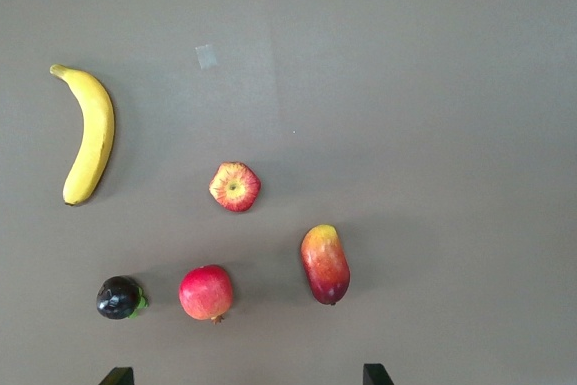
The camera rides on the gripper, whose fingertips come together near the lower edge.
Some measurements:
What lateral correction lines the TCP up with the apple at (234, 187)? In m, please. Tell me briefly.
Probably 0.046 metres to the left.

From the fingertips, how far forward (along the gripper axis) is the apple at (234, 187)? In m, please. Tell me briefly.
0.364 metres more.

